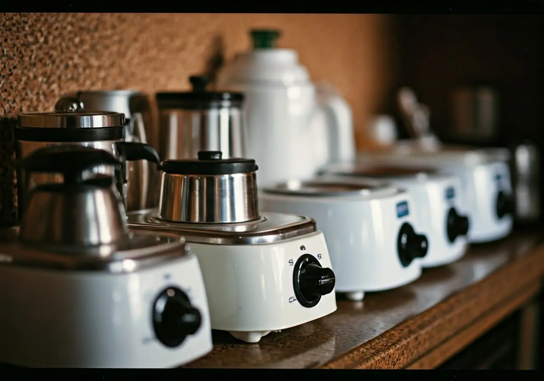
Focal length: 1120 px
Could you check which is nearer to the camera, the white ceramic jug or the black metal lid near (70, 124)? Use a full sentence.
Between the white ceramic jug and the black metal lid near (70, 124), the one that comes first in depth is the black metal lid.
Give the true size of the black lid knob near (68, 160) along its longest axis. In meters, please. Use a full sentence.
The longest measurement of the black lid knob near (68, 160) is around 0.093 metres.
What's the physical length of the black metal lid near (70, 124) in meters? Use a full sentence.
The real-world length of the black metal lid near (70, 124) comes to approximately 0.115 metres.
